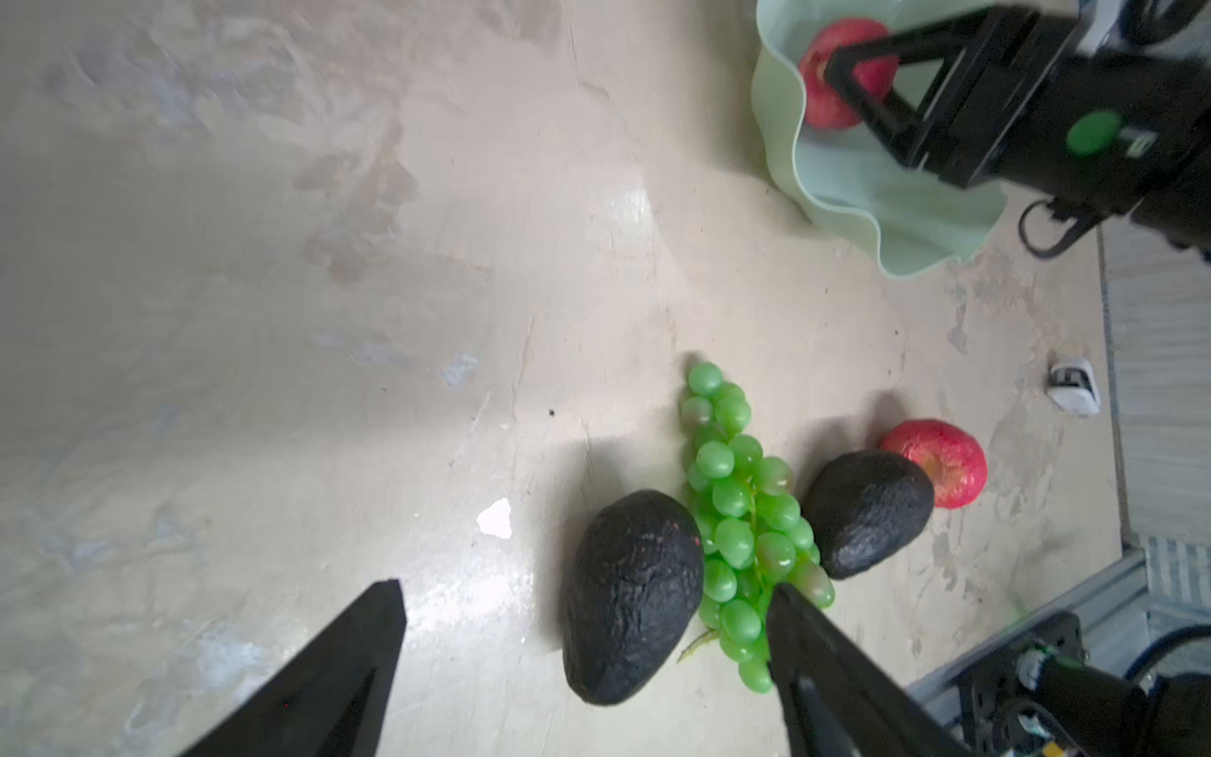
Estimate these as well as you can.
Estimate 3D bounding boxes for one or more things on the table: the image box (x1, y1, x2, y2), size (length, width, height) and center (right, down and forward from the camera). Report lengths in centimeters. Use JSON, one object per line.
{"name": "dark avocado", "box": [563, 490, 704, 705], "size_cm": [8.4, 5.0, 5.3], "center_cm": [0.4, 8.9, 20.2]}

